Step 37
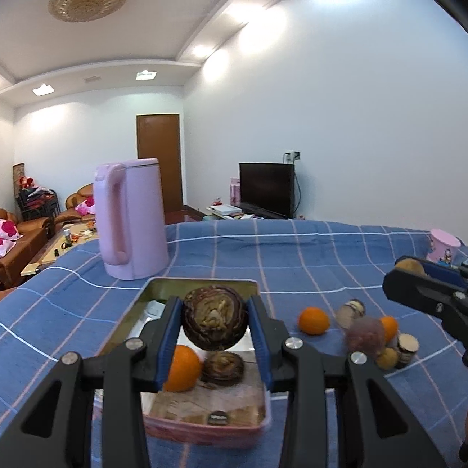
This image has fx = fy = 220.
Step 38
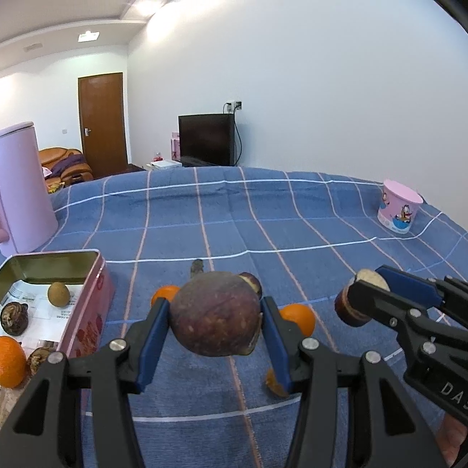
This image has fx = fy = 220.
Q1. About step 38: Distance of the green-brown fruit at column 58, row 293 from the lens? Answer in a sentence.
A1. The distance between the lens and the green-brown fruit at column 58, row 293 is 180 millimetres.

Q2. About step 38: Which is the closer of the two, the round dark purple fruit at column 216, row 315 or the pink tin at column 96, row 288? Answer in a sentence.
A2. Weighing the round dark purple fruit at column 216, row 315 against the pink tin at column 96, row 288 for camera distance, the nearer is the round dark purple fruit.

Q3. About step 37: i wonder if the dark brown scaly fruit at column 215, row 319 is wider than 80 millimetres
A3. No.

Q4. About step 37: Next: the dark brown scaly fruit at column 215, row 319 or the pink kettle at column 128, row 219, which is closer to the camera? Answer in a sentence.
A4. In the comparison between the dark brown scaly fruit at column 215, row 319 and the pink kettle at column 128, row 219, the closer to the camera is the dark brown scaly fruit.

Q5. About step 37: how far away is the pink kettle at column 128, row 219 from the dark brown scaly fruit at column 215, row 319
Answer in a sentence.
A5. The straight-line distance between the dark brown scaly fruit at column 215, row 319 and the pink kettle at column 128, row 219 is 298 millimetres.

